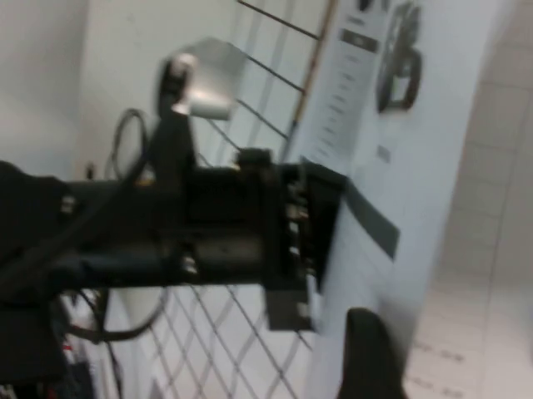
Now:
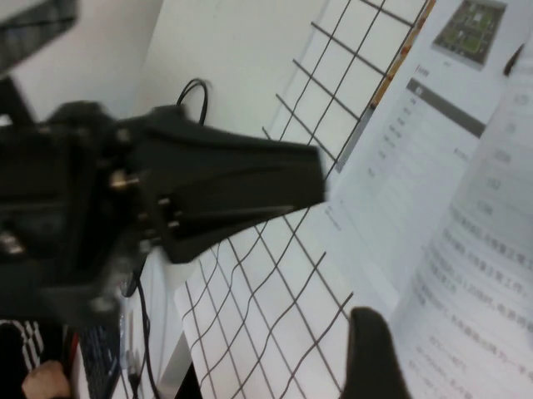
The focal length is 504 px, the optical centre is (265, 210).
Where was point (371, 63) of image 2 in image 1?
[286, 79]
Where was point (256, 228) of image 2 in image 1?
hidden
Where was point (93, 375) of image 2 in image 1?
out of view
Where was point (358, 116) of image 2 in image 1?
[284, 134]
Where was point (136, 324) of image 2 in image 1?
[109, 373]
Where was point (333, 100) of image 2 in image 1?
[259, 119]
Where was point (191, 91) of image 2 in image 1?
[126, 126]
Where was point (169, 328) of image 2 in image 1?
[141, 374]
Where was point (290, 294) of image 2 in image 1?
[250, 326]
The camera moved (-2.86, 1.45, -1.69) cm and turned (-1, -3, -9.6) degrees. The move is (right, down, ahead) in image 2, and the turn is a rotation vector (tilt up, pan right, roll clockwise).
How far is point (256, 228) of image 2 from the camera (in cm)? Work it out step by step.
In image 1: hidden, so can't triangulate
Estimated depth ~ 53.6 cm
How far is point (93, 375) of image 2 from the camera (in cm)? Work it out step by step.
In image 1: out of view, so can't triangulate
Estimated depth ~ 104.1 cm
